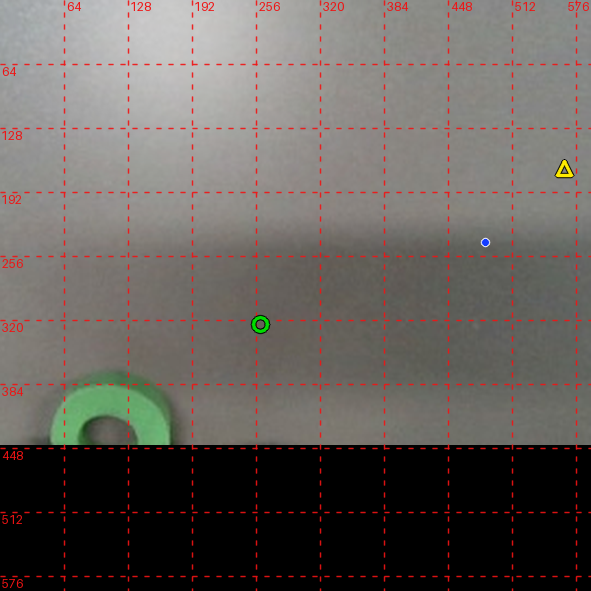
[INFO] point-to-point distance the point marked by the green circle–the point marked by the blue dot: 4.8 centimetres.
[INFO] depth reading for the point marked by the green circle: 17.4 centimetres.
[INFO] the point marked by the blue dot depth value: 17.6 centimetres.
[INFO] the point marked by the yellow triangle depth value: 17.6 centimetres.
